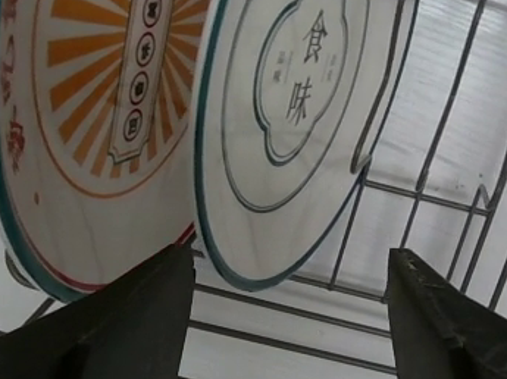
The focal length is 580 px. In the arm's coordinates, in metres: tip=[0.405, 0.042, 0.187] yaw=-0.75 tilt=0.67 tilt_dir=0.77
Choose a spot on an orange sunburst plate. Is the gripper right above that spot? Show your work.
Orange sunburst plate: at (91, 58)
Spot straight below the gripper: (288, 186)
Gap right in the image: about -0.059 m
Gap up in the image: about 0.052 m
Image right, in the arm's axes = (cos(yaw), sin(yaw)) = (cos(-0.75), sin(-0.75)) = (0.732, -0.682)
Image up, in the arm's axes = (-sin(yaw), cos(yaw)) = (0.682, 0.732)
Move = gap right * image right + gap up * image up = -0.059 * (0.732, -0.682) + 0.052 * (0.682, 0.732) = (-0.008, 0.078) m
New position = tip + move = (0.405, 0.042) + (-0.008, 0.078) = (0.397, 0.120) m
Distance to move = sqrt((-0.008)^2 + 0.078^2) = 0.078 m
Lined up (within 0.02 m)? 0.078 >= 0.02, so no
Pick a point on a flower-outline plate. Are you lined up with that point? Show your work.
Flower-outline plate: at (306, 58)
Spot straight below the gripper: (288, 186)
Gap right in the image: about 0.007 m
Gap up in the image: about 0.051 m
Image right, in the arm's axes = (cos(yaw), sin(yaw)) = (cos(-0.75), sin(-0.75)) = (0.732, -0.682)
Image up, in the arm's axes = (-sin(yaw), cos(yaw)) = (0.682, 0.732)
Move = gap right * image right + gap up * image up = 0.007 * (0.732, -0.682) + 0.051 * (0.682, 0.732) = (0.040, 0.033) m
New position = tip + move = (0.405, 0.042) + (0.040, 0.033) = (0.445, 0.075) m
Distance to move = sqrt(0.040^2 + 0.033^2) = 0.052 m
Lined up (within 0.02 m)? 0.052 >= 0.02, so no
